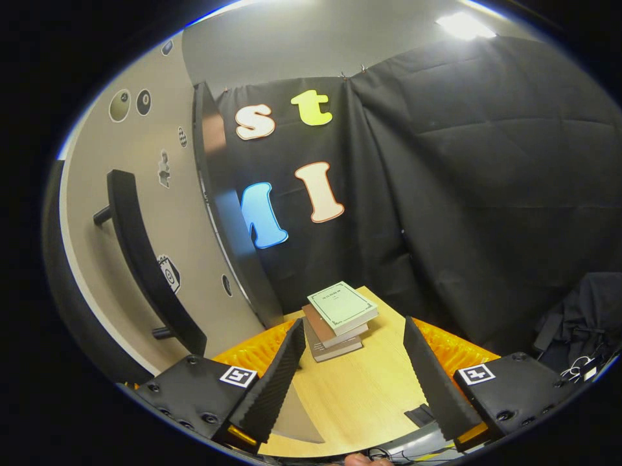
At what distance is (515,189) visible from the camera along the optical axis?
0.40 m

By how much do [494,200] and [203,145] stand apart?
0.84 m

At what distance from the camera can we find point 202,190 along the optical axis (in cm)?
36.6

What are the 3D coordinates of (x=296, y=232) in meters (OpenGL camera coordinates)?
(-0.066, 0.005, -0.920)

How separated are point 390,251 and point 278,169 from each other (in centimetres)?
68.7

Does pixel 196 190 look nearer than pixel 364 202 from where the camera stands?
Yes

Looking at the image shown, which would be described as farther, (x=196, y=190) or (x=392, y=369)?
(x=392, y=369)

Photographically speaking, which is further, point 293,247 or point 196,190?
point 293,247

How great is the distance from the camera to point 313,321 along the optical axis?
671mm

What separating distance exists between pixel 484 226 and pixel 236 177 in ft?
3.26

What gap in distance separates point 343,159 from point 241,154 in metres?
0.48

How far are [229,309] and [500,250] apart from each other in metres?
0.80

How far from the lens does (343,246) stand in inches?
38.51

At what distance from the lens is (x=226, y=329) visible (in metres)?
0.26

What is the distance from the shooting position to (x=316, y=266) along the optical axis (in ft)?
3.13

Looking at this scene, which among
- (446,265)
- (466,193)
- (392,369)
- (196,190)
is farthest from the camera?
(446,265)

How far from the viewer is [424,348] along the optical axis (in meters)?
0.09

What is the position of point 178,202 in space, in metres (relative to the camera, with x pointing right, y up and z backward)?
(-0.197, 0.050, -0.254)

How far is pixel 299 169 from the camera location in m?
0.91

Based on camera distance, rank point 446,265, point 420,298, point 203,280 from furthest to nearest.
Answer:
point 420,298
point 446,265
point 203,280

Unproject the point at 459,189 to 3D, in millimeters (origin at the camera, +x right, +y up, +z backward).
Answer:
(515, 182, -577)

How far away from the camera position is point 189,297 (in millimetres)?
205

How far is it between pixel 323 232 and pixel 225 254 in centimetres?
60.8
